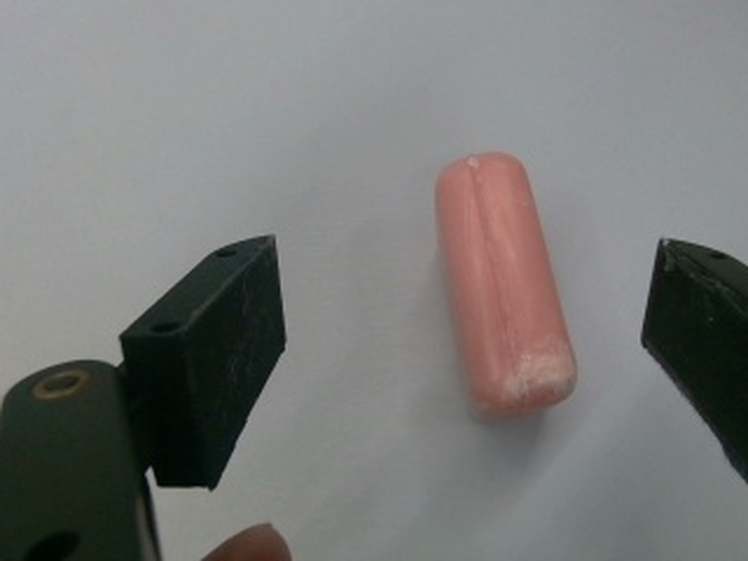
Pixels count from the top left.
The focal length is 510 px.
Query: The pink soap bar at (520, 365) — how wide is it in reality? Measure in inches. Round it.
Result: about 1 inch
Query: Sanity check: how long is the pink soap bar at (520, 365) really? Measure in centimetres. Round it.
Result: about 8 centimetres
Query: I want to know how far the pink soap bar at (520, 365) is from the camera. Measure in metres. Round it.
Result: about 0.13 metres
